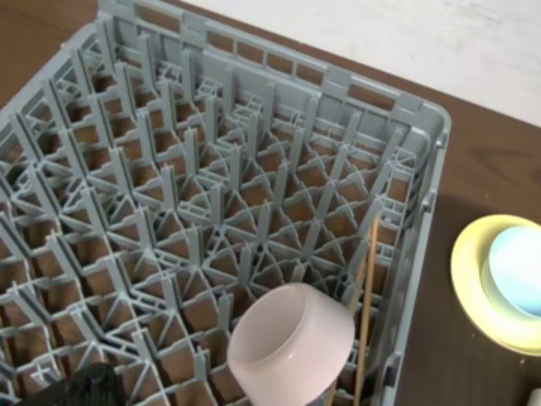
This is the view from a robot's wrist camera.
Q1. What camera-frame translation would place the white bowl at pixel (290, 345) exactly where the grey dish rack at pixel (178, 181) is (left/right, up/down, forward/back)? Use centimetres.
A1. 15 to the left, 15 up and 18 forward

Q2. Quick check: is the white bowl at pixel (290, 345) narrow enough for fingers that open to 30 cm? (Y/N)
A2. Y

